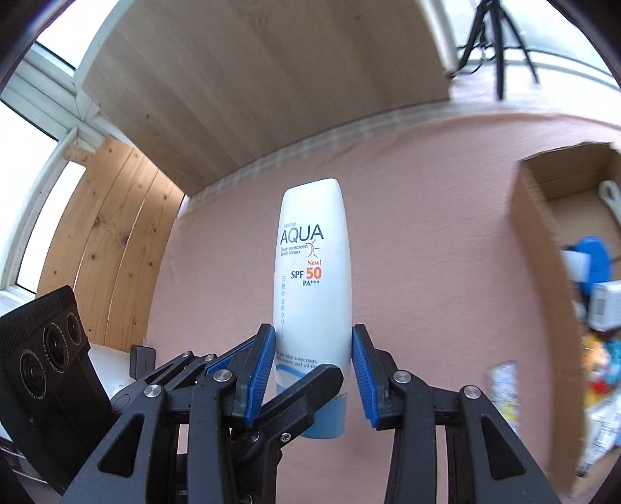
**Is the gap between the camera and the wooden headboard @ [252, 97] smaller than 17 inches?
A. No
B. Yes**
B. Yes

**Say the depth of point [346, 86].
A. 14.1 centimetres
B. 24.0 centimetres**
B. 24.0 centimetres

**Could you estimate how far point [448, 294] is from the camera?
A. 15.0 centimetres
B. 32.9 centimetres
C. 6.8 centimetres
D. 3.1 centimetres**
A. 15.0 centimetres

